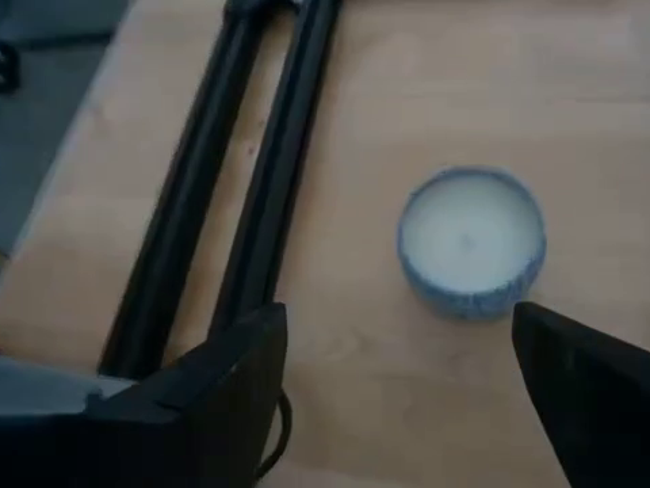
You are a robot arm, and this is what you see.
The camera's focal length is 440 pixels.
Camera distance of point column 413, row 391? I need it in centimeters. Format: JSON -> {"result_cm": 19.5}
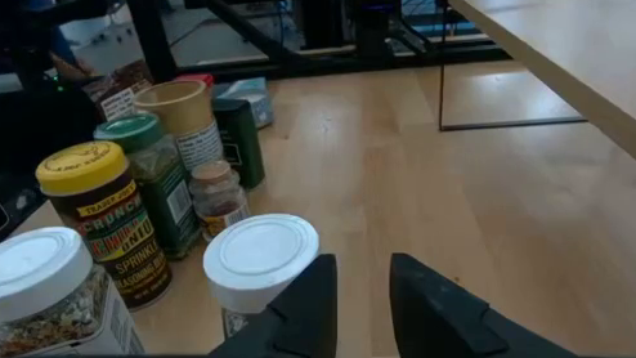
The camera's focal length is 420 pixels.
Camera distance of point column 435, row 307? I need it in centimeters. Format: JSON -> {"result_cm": 7.3}
